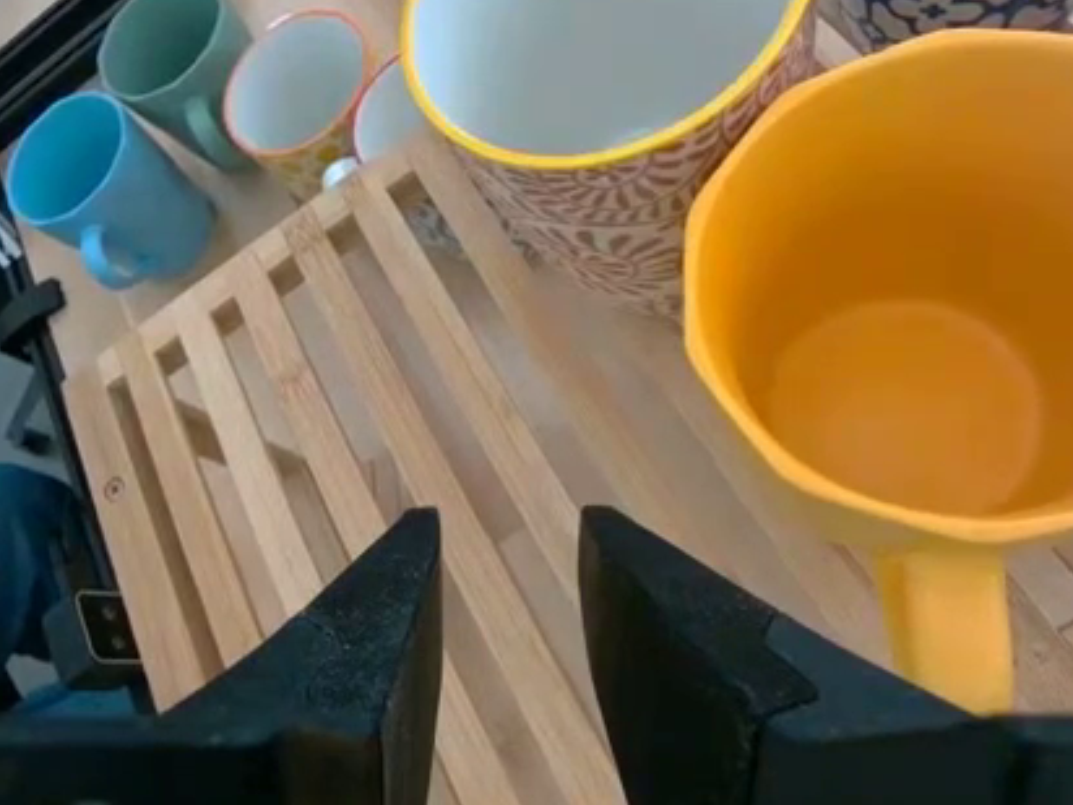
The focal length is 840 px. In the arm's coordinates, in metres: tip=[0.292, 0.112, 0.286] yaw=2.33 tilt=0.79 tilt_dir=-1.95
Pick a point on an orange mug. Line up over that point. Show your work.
Orange mug: pixel (980, 311)
Where the gripper would land: (673, 619)
Offset right in the picture ≈ 0.082 m
Offset up in the picture ≈ 0.069 m
Picture right, in the arm's axes = (cos(yaw), sin(yaw)) = (cos(2.33), sin(2.33)) = (-0.688, 0.725)
Picture up, in the arm's axes = (-sin(yaw), cos(yaw)) = (-0.725, -0.688)
Move = offset right × picture right + offset up × picture up = 0.082 × (-0.688, 0.725) + 0.069 × (-0.725, -0.688) = (-0.106, 0.012) m
Target = tip + move = (0.292, 0.112) + (-0.106, 0.012) = (0.186, 0.124) m
Distance to move = √((-0.106)² + 0.012²) = 0.107 m
Already lined up (within 0.02 m)? 0.107 ≥ 0.02, so no
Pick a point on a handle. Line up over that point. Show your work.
Handle: pixel (941, 584)
Where the gripper would land: (673, 619)
Offset right in the picture ≈ 0.055 m
Offset up in the picture ≈ -0.001 m
Picture right, in the arm's axes = (cos(yaw), sin(yaw)) = (cos(2.33), sin(2.33)) = (-0.688, 0.725)
Picture up, in the arm's axes = (-sin(yaw), cos(yaw)) = (-0.725, -0.688)
Move = offset right × picture right + offset up × picture up = 0.055 × (-0.688, 0.725) + (-0.001) × (-0.725, -0.688) = (-0.037, 0.041) m
Target = tip + move = (0.292, 0.112) + (-0.037, 0.041) = (0.255, 0.153) m
Distance to move = √((-0.037)² + 0.041²) = 0.055 m
Already lined up (within 0.02 m)? 0.055 ≥ 0.02, so no
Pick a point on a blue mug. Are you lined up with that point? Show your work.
Blue mug: pixel (100, 191)
Where the gripper would land: (673, 619)
Offset right in the picture ≈ -0.295 m
Offset up in the picture ≈ 0.241 m
Picture right, in the arm's axes = (cos(yaw), sin(yaw)) = (cos(2.33), sin(2.33)) = (-0.688, 0.725)
Picture up, in the arm's axes = (-sin(yaw), cos(yaw)) = (-0.725, -0.688)
Move = offset right × picture right + offset up × picture up = -0.295 × (-0.688, 0.725) + 0.241 × (-0.725, -0.688) = (0.028, -0.380) m
Target = tip + move = (0.292, 0.112) + (0.028, -0.380) = (0.320, -0.268) m
Distance to move = √(0.028² + (-0.380)²) = 0.381 m
Lined up (within 0.02 m)? 0.381 ≥ 0.02, so no
